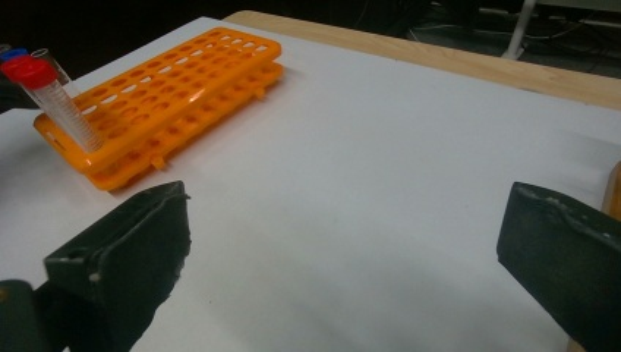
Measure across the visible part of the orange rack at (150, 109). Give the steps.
True size ≈ 23.6 cm
Edges: (66, 159), (280, 51)
Size in the image = √((280 - 66)² + (159 - 51)²) = 240 px
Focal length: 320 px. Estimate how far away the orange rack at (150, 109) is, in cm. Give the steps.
Depth = focal length × true size / size in the image = 320 × 23.6 / 240 = 31.5 cm
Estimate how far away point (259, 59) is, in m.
0.348
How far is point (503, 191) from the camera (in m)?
0.247
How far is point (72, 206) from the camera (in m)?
0.291
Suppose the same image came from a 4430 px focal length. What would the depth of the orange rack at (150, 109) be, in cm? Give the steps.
Depth = focal length × true size / size in the image = 4430 × 23.6 / 240 = 435.6 cm
